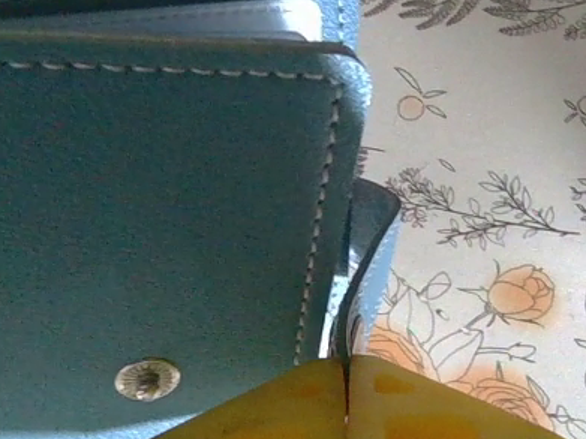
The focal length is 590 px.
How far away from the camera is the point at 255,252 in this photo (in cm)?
8.0

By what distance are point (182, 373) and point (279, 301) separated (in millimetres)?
19

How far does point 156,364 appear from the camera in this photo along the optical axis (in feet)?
0.29

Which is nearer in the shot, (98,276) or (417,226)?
(98,276)

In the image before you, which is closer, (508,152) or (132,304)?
(132,304)

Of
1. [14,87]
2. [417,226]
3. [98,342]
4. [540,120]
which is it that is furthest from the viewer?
[417,226]

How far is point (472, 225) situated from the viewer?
0.571ft

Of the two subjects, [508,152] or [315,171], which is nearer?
[315,171]

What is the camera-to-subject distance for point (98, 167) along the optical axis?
0.229ft

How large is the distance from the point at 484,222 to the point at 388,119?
4.4 centimetres

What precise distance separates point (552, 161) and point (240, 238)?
11.7cm

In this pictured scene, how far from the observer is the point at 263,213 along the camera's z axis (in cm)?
7.7

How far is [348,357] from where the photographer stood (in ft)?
0.30

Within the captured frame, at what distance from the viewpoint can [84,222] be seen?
74 millimetres

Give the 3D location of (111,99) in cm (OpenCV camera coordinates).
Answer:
(-2.0, -1.3, 6.5)

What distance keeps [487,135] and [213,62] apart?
0.12 metres

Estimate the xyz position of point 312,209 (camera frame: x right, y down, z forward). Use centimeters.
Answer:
(0.3, -0.1, 7.8)

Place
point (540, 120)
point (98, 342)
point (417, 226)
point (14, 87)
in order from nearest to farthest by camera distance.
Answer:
point (14, 87) < point (98, 342) < point (540, 120) < point (417, 226)

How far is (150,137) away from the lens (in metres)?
0.07

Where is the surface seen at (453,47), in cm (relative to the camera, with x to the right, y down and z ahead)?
(4.9, -5.2, 17.1)

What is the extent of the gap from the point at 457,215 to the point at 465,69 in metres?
0.04

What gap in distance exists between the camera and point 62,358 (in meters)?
0.09

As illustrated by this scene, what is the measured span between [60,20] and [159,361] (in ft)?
0.17
